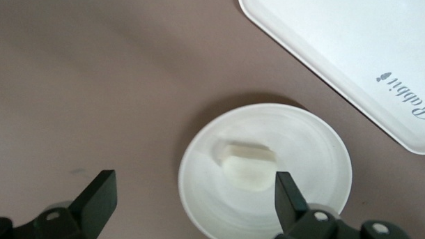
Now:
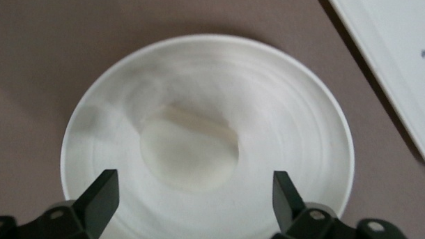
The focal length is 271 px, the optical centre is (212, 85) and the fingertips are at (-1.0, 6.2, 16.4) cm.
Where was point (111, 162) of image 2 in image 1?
[203, 183]
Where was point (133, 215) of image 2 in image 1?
[222, 212]
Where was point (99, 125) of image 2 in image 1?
[195, 164]
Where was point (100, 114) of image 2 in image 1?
[195, 158]
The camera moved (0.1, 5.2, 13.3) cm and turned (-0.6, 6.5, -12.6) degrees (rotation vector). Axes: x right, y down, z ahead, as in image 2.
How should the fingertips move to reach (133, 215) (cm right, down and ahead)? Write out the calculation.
In image 1: (222, 212)
Lens distortion: small
With the camera's turn undone = (222, 212) rotated by (0.6, -6.5, 12.6) degrees = (164, 205)
Shift in x = 164 - 133 = 31 px
Pixels from centre = 164 - 212 = -48 px
Depth = (focal length * move right - pixels from centre * move ahead) / shift = (271 * 0.1 - (-48) * 13.3) / 31 = (27.1 - (-638.4)) / 31 = 665.5 / 31 = 21.5 cm
Right of the camera ≈ -6.3 cm
Down from the camera ≈ 10.5 cm
From the fingertips = (right, down, depth) - fingertips = (-6.3, 10.5, 21.5) - (-1.0, 6.2, 16.4) = (-5.3, 4.3, 5.1) cm
Would closing now pinch that exact spot? no
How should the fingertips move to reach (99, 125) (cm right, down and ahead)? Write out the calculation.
In image 1: (195, 164)
Lens distortion: small
With the camera's turn undone = (195, 164) rotated by (0.6, -6.5, 12.6) degrees = (147, 153)
Shift in x = 147 - 99 = 48 px
Pixels from centre = 147 - 212 = -65 px
Depth = (focal length * move right - pixels from centre * move ahead) / shift = (271 * 0.1 - (-65) * 13.3) / 48 = (27.1 - (-864.5)) / 48 = 891.6 / 48 = 18.6 cm
Right of the camera = (x - centre x) * depth / focal length = (99 - 212) * 18.6 / 271 = -7.8 cm
Down from the camera = (y - centre y) * depth / focal length = (125 - 85) * 18.6 / 271 = 2.7 cm
From the fingertips = (right, down, depth) - fingertips = (-7.8, 2.7, 18.6) - (-1.0, 6.2, 16.4) = (-6.8, -3.5, 2.2) cm
Would closing now pinch that exact spot? no
